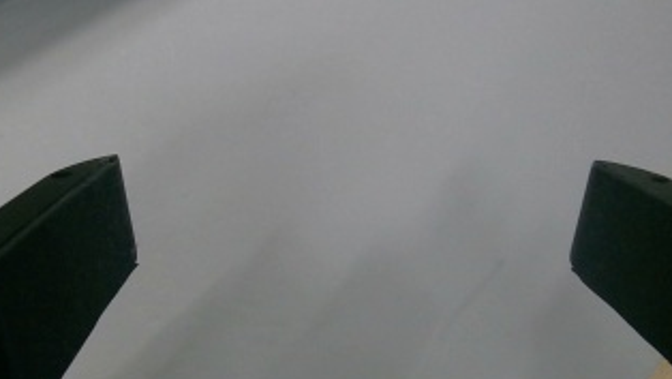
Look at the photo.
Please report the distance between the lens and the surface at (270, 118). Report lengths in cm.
15.6 centimetres.
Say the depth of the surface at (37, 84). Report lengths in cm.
16.0 centimetres from the camera.
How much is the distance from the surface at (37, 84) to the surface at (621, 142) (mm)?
Approximately 203 millimetres.
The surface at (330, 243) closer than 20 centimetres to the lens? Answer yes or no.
yes
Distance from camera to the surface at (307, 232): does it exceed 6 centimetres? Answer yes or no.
yes
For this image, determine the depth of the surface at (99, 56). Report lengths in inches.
It's roughly 6.6 inches from the lens.
